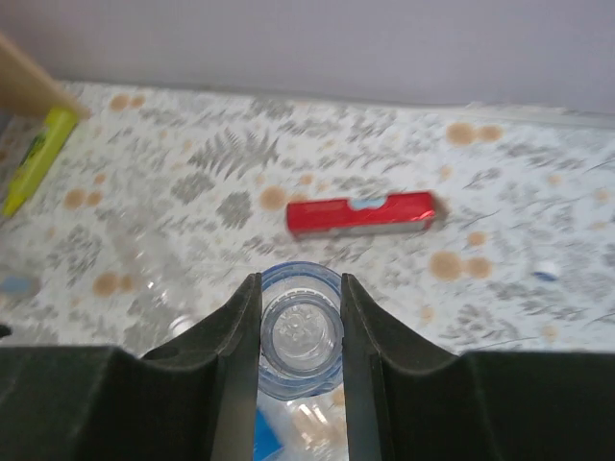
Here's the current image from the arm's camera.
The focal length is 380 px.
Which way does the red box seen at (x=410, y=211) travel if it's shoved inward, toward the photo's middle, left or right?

left

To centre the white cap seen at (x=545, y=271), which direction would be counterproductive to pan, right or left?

left

